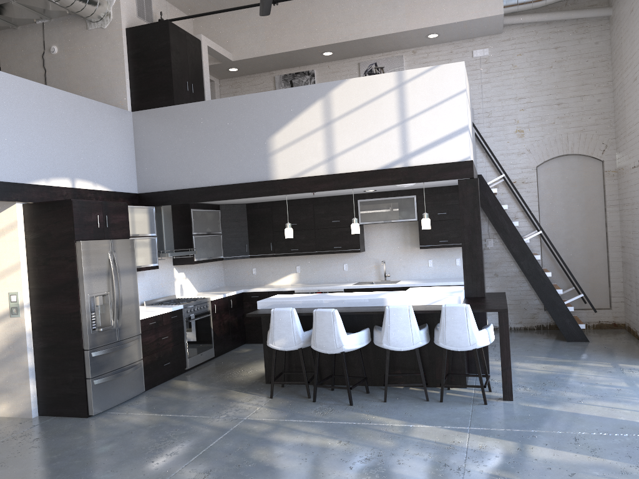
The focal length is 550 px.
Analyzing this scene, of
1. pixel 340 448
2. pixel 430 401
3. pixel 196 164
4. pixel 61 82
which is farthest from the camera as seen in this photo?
pixel 61 82

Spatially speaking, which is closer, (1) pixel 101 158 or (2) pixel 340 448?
(2) pixel 340 448

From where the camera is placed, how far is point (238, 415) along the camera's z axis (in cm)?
531

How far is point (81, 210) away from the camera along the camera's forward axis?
220 inches

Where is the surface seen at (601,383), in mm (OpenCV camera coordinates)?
(2838, 1363, 5574)

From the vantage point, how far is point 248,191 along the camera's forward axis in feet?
22.8

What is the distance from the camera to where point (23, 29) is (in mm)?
7914

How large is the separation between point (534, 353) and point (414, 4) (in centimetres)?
522

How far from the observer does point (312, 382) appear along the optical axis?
6.21m

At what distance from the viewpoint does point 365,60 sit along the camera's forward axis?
30.2 feet

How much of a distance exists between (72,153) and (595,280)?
7.45 metres

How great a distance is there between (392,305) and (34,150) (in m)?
4.07

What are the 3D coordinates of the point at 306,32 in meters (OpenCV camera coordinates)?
(-0.21, -3.37, 8.65)

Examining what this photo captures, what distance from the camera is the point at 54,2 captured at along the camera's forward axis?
6876 mm

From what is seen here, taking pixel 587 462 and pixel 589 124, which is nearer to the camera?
pixel 587 462

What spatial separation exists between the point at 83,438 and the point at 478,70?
7438 millimetres

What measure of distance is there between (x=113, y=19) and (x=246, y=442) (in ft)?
19.4

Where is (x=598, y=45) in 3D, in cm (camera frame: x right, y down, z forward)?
(411, -298, 816)

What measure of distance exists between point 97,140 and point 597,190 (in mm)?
7073

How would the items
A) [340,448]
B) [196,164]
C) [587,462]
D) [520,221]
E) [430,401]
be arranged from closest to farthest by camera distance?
[587,462] < [340,448] < [430,401] < [196,164] < [520,221]

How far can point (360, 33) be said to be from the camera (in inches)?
330

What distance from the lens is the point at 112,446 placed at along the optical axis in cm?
467

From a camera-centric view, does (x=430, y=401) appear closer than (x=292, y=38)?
Yes
